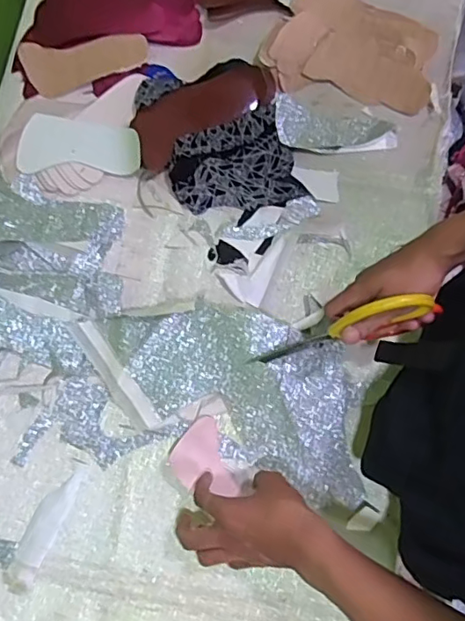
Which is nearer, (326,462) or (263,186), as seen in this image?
(326,462)

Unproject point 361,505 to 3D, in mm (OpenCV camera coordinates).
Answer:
(149, 224, 613)

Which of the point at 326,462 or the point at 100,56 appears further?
the point at 100,56

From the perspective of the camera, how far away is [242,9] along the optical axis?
2.505ft

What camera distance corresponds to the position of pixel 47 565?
2.035 ft

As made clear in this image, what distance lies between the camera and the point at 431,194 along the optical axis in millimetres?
714

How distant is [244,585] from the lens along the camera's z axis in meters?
0.606

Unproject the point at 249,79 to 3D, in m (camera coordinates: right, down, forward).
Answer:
(0.023, -0.302, 0.723)

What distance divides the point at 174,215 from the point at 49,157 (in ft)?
0.573

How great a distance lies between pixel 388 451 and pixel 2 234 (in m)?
0.523

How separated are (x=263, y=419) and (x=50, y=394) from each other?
25.7 centimetres

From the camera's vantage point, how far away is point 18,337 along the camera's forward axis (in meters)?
0.668

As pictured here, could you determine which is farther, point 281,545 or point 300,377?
point 300,377

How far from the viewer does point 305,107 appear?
74.5cm

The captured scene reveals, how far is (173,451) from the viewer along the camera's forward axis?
2.047 feet

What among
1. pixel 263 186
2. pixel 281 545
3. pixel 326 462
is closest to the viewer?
pixel 281 545

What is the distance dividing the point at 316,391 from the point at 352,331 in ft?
0.487

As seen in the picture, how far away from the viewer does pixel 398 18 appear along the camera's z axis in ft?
2.370

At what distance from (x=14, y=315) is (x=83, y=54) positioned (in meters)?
0.365

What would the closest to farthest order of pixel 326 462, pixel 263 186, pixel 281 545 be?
pixel 281 545, pixel 326 462, pixel 263 186

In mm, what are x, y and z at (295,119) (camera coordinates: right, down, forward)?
(87, -259, 743)

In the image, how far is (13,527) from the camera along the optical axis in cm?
63.3

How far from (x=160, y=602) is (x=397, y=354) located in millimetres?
382
